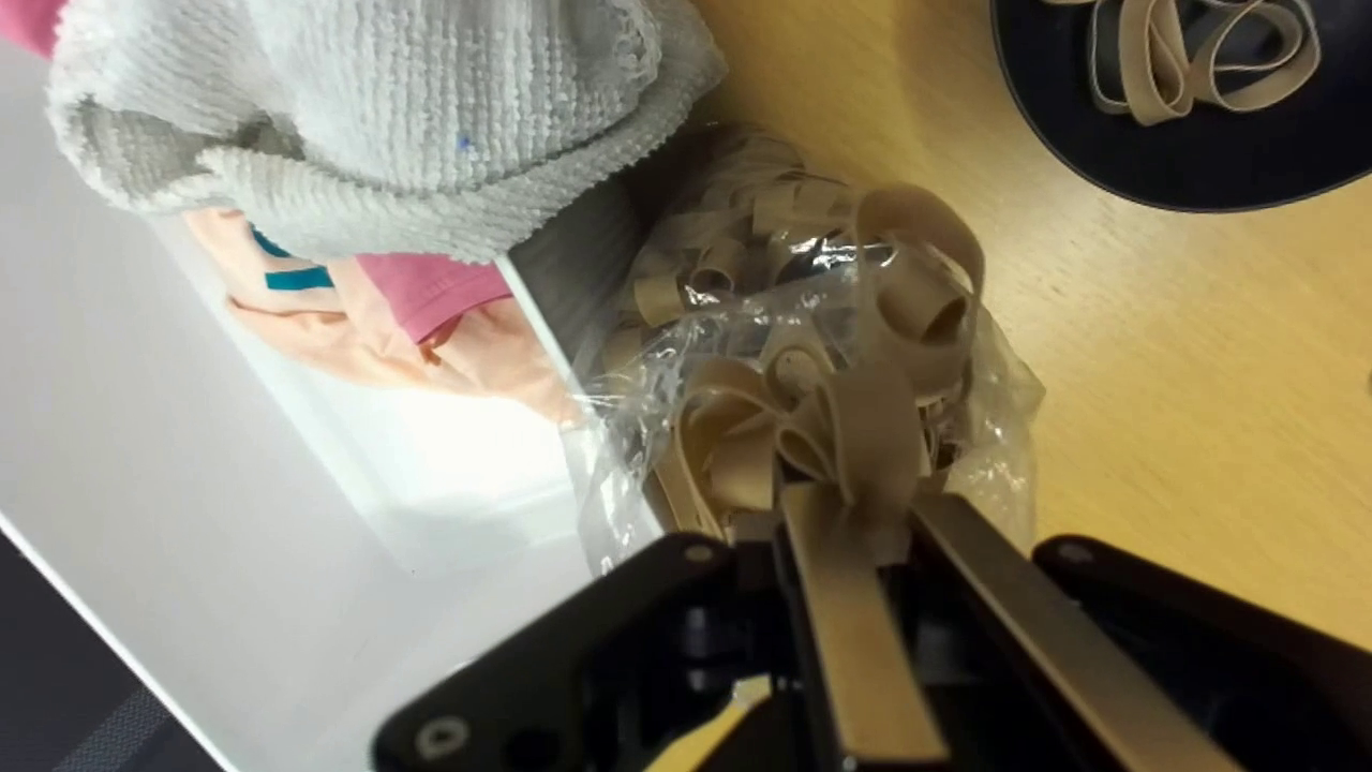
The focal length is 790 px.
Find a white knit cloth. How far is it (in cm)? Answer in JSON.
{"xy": [398, 124], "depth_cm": 22.1}
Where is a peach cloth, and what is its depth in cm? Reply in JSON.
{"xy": [326, 325], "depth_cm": 43.1}
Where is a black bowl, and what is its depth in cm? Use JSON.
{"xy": [1217, 162], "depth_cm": 30.7}
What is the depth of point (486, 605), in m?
0.472
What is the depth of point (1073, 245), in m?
0.366
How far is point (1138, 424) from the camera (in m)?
0.399
